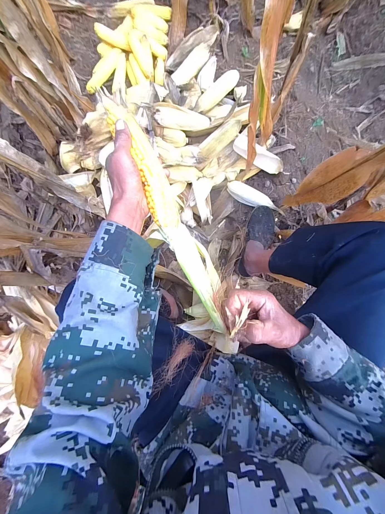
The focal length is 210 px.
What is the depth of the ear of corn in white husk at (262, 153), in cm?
79.1
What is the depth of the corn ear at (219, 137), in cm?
78.4
